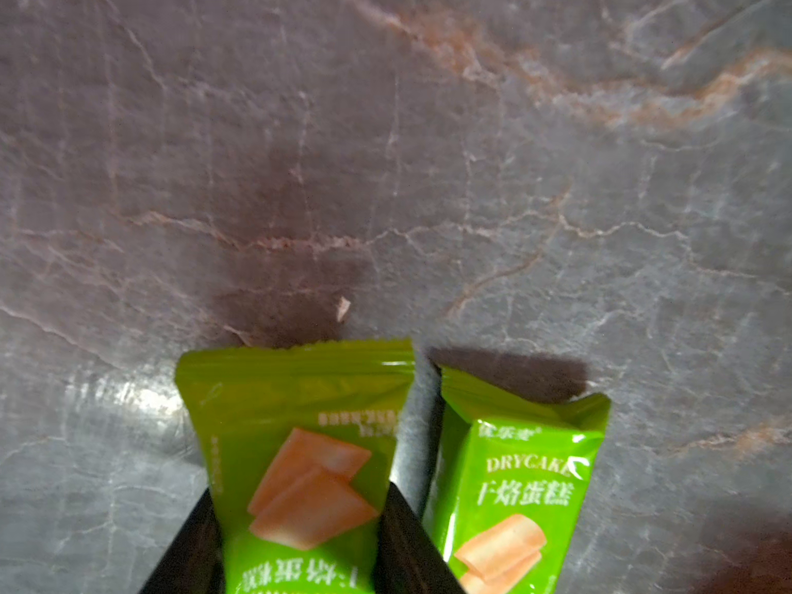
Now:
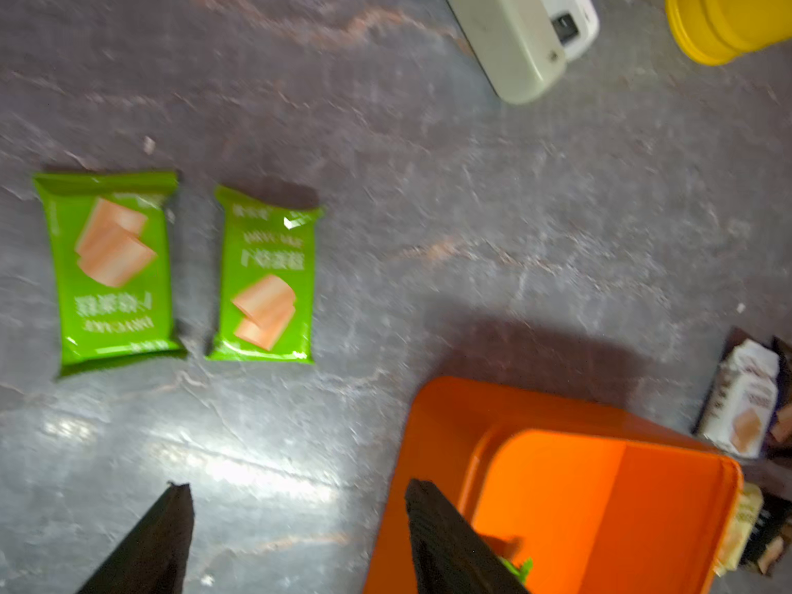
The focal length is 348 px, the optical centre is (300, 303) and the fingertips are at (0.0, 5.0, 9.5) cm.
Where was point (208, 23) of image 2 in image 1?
[463, 106]
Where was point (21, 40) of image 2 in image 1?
[167, 162]
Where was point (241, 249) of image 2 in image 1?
[480, 483]
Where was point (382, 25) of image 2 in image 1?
[768, 80]
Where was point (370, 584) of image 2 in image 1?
out of view
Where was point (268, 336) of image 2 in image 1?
[495, 593]
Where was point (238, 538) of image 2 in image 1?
out of view
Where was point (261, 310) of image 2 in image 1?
[493, 561]
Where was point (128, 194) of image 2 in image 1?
[341, 416]
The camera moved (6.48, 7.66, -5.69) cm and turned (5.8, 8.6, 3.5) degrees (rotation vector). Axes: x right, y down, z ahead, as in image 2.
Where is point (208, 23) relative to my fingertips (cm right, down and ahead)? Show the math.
In image 1: (463, 106)
Lens distortion: small
With the camera's turn undone = (463, 106) rotated by (-5.8, -8.6, -3.5) degrees = (387, 152)
Parallax in x = 387 - 208 = 179 px
Pixels from centre = 387 - 300 = 87 px
Depth = (focal length × move right - pixels from centre × move ahead) / parallax = (348 × 6.48 - 87 × (-5.69)) / 179 = (2255.04 - (-495.03)) / 179 = 2750.07 / 179 = 15.4 cm
Right of the camera ≈ -4.1 cm
Down from the camera ≈ -11.6 cm
Offset = (right, down, depth) - fingertips = (-4.1, -11.6, 15.4) - (0.0, 5.0, 9.5) = (-4.1, -16.6, 5.9) cm
Between the fingers? no
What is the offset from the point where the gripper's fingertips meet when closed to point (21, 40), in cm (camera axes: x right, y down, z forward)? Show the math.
In image 1: (167, 162)
Lens distortion: small
With the camera's turn undone = (167, 162) rotated by (-5.8, -8.6, -3.5) degrees = (101, 203)
Parallax in y = 203 - 40 = 163 px
Pixels from centre = 203 - 303 = -100 px
Depth = (focal length × move down - pixels from centre × move ahead) / parallax = (348 × 7.66 - (-100) × (-5.69)) / 163 = (2665.68 - 569) / 163 = 2096.68 / 163 = 12.9 cm
Right of the camera ≈ -10.4 cm
Down from the camera ≈ -9.2 cm
Offset = (right, down, depth) - fingertips = (-10.4, -9.2, 12.9) - (0.0, 5.0, 9.5) = (-10.4, -14.2, 3.4) cm
Between the fingers? no
